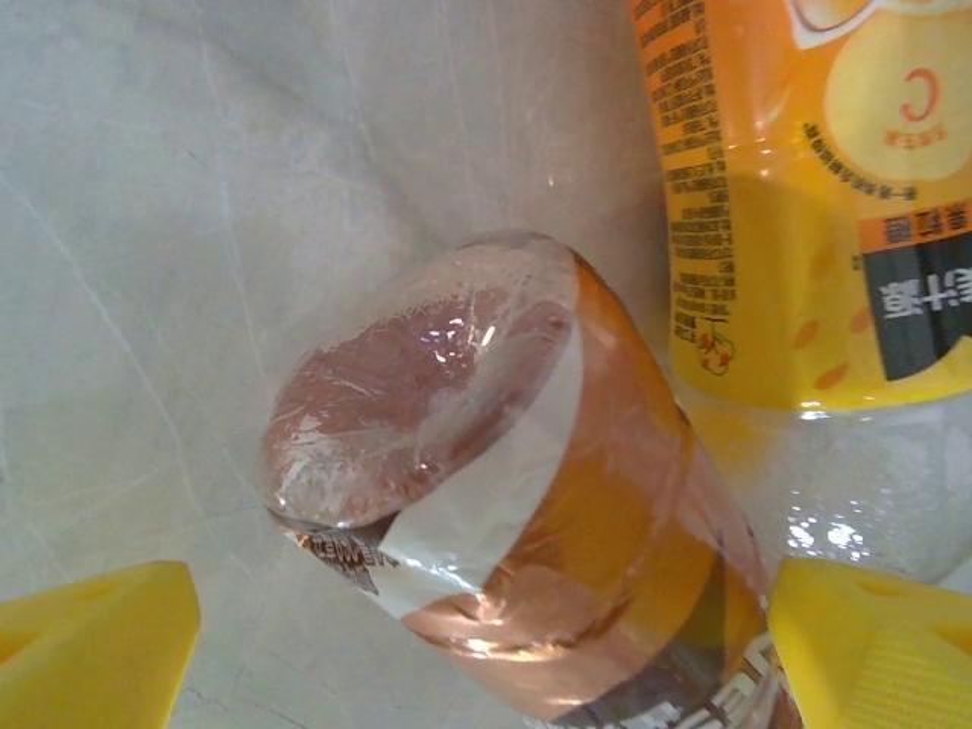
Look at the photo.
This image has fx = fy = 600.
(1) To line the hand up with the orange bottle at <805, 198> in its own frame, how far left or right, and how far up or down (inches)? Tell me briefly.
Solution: Move 2.1 inches right and 2.2 inches up.
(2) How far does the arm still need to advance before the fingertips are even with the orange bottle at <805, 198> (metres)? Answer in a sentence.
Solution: Along the tool axis, the orange bottle at <805, 198> sits beyond the tool tip by 0.031 metres.
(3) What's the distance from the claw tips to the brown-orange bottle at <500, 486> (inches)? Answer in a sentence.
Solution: The gap from the gripper tips to the brown-orange bottle at <500, 486> is around 1.5 inches.
